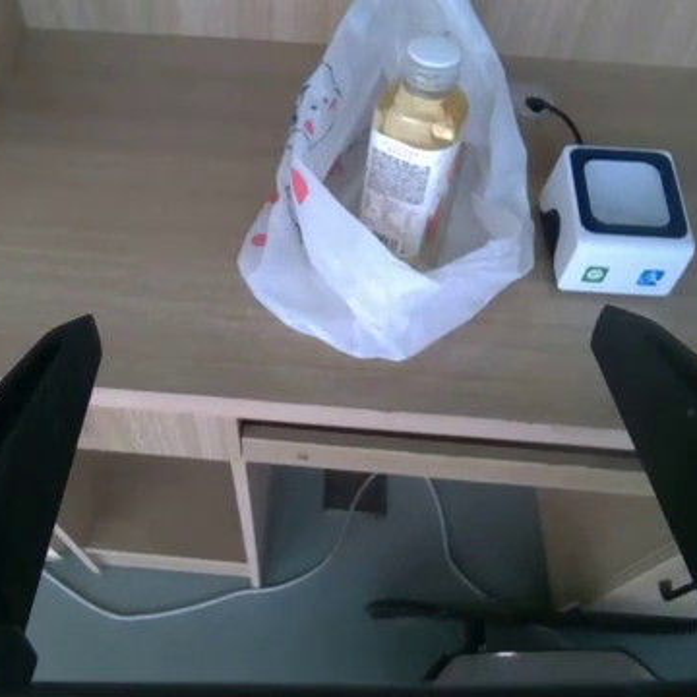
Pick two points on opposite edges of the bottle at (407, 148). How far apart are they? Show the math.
Actual size ≈ 6.1 cm
Edges: (371, 141), (458, 158)
Apparent size = √((458 - 371)² + (158 - 141)²) = 89 px
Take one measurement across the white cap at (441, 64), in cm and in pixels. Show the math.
Actual size ≈ 3.3 cm
Edges: (407, 59), (460, 68)
Apparent size = √((460 - 407)² + (68 - 59)²) = 54 px
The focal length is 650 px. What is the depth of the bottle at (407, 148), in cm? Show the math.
Depth = focal length × actual size / apparent size = 650 × 6.1 / 89 = 44.6 cm
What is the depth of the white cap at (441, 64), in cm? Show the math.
Depth = focal length × actual size / apparent size = 650 × 3.3 / 54 = 39.7 cm
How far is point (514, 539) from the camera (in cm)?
109.8
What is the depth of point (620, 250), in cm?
47.7
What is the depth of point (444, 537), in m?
1.102
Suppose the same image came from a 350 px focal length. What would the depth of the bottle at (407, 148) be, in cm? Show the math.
Depth = focal length × actual size / apparent size = 350 × 6.1 / 89 = 24.0 cm
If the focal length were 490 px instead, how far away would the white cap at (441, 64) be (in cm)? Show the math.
Depth = focal length × actual size / apparent size = 490 × 3.3 / 54 = 29.9 cm
